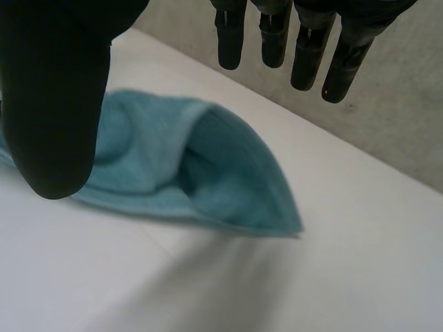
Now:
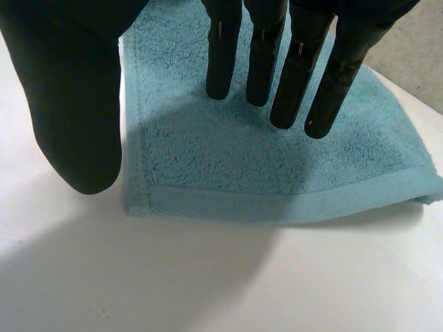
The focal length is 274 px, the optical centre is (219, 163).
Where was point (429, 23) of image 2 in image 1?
[413, 115]
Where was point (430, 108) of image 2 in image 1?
[432, 189]
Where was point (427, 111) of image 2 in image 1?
[429, 194]
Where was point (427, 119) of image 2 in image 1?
[430, 206]
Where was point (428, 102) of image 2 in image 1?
[429, 183]
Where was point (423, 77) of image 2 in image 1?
[419, 161]
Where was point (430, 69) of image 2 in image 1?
[424, 154]
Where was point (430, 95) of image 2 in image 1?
[430, 177]
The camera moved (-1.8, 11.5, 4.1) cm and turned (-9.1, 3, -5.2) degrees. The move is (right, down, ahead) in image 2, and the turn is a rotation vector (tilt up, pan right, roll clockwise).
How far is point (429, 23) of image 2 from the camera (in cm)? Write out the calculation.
Match in image 1: (413, 115)
Lens distortion: small
Corrected for the turn = (413, 115) rotated by (9.1, -3, 5.2) degrees = (404, 89)
Disparity in y = 89 − 23 = 66 px
Pixels from centre = 89 − 163 = -74 px
Depth = (focal length × move down − pixels from centre × move ahead) ÷ disparity = (274 × 11.5 − (-74) × 4.1) ÷ 66 = (3151 − (-303.4)) ÷ 66 = 3454.4 ÷ 66 = 52.3 cm
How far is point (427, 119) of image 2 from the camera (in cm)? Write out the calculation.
Match in image 1: (430, 206)
Lens distortion: small
Corrected for the turn = (430, 206) rotated by (9.1, -3, 5.2) degrees = (402, 179)
Disparity in y = 179 − 119 = 60 px
Pixels from centre = 179 − 163 = 16 px
Depth = (focal length × move down − pixels from centre × move ahead) ÷ disparity = (274 × 11.5 − 16 × 4.1) ÷ 60 = (3151 − 65.6) ÷ 60 = 3085.4 ÷ 60 = 51.4 cm
